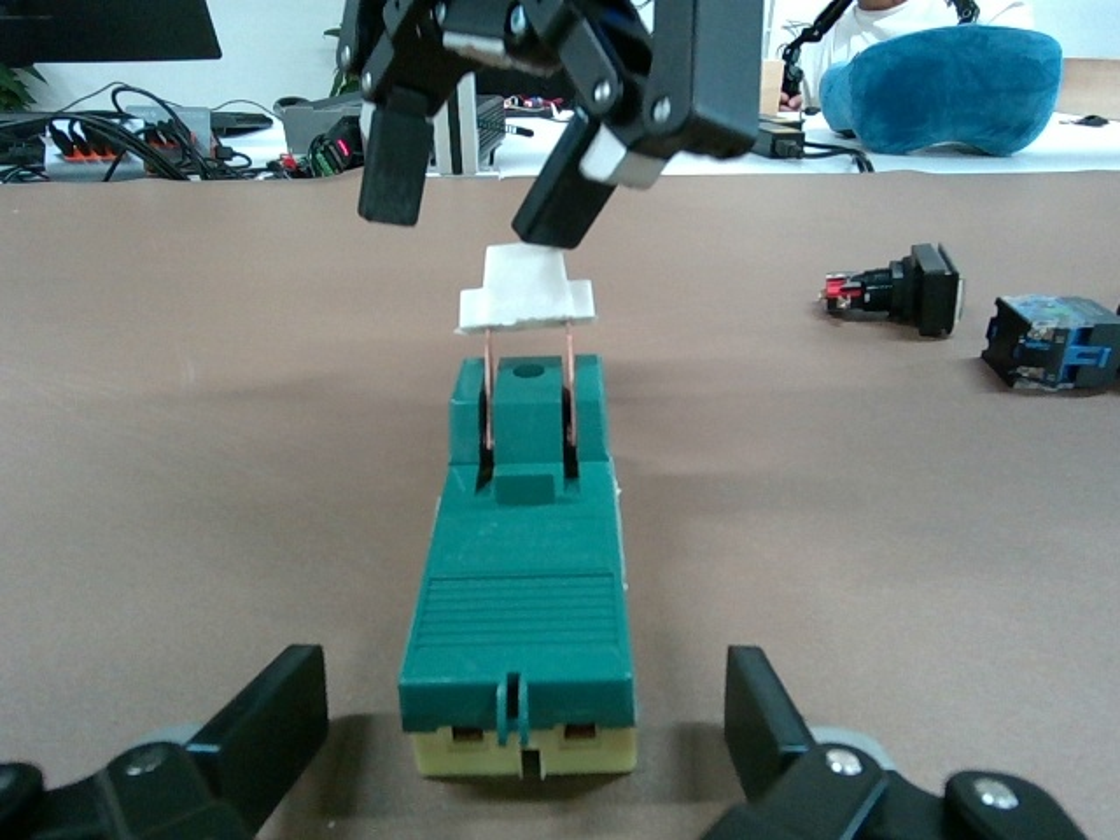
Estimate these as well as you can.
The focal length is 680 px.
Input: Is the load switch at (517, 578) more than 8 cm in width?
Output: No
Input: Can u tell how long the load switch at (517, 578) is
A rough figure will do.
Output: Probably 10 cm.
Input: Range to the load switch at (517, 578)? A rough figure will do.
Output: Estimated at 14 cm.
